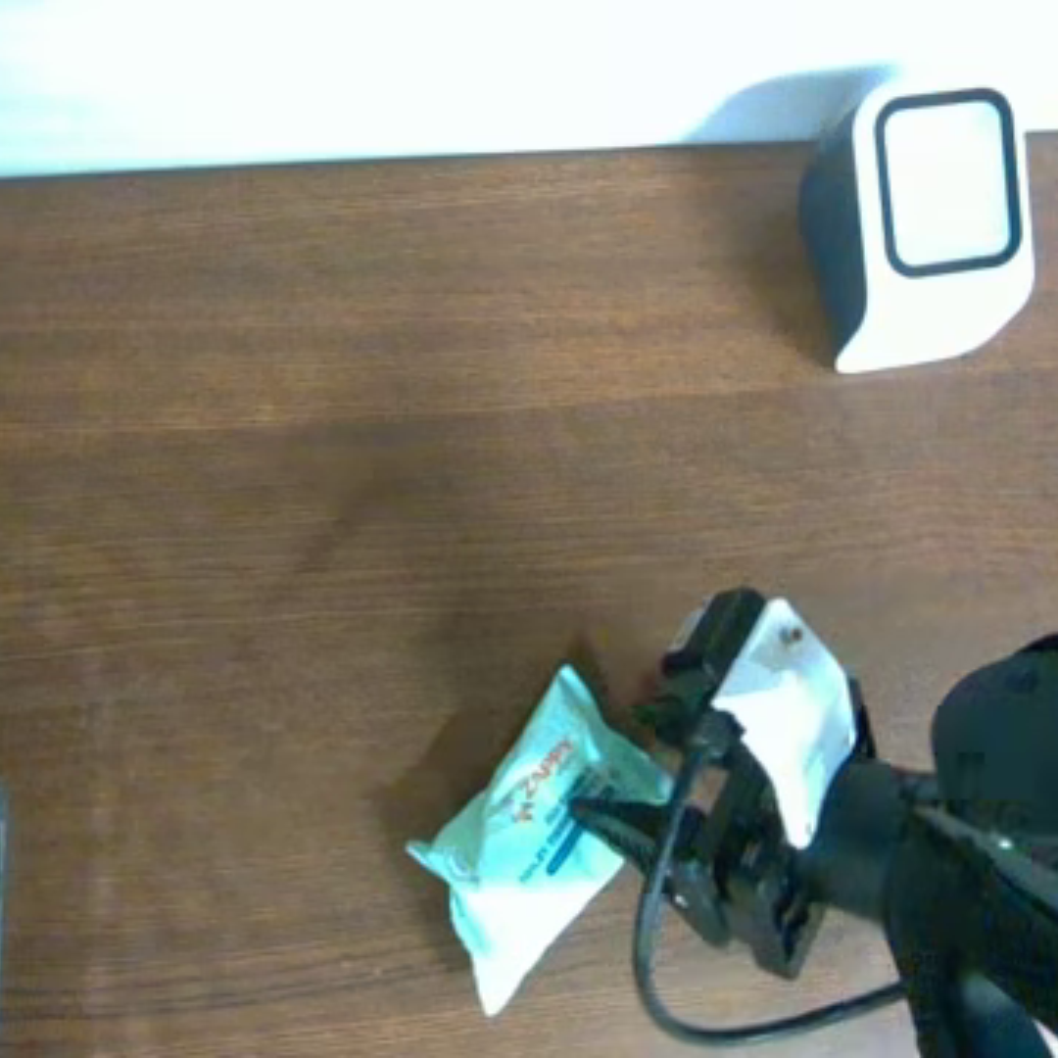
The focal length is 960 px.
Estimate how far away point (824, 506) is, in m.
0.496
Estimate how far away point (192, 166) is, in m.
0.514
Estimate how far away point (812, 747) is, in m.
0.331
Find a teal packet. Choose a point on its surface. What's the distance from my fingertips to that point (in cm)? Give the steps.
Where the fingertips would meet: at (416, 870), depth ≈ 9.5 cm
Teal packet: at (515, 856), depth ≈ 42.2 cm
Ahead = object depth − fingertip depth = 42.2 − 9.5 = 32.7 cm
Right of the fingertips ≈ 4.1 cm
Down from the fingertips ≈ 11.0 cm
Total distance = √(ahead² + right² + down²) = √(32.7² + 4.1² + 11.0²) = 34.7 cm
